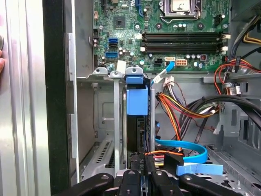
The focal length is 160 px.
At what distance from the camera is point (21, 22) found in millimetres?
321

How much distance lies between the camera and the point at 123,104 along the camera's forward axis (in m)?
0.174

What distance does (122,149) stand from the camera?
0.571 feet

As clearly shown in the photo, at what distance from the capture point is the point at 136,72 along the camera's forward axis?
0.525ft

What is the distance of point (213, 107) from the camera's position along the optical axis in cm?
28.8

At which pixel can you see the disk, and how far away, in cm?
(136, 118), 17.0 cm

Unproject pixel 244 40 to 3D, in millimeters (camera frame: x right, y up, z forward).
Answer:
(192, 99, 267)

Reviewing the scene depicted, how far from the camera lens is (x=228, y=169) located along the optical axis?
0.229 metres

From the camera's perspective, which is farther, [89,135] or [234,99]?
[89,135]

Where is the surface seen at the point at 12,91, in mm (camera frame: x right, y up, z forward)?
(-246, 17, 332)

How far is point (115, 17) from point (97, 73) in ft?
0.601

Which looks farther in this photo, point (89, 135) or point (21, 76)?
point (21, 76)

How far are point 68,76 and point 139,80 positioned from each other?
0.223 feet

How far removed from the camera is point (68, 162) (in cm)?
15.6

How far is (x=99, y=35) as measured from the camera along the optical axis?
30.0 centimetres

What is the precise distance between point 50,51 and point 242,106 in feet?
0.813

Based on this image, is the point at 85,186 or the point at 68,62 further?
the point at 68,62

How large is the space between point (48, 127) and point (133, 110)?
8.3 centimetres
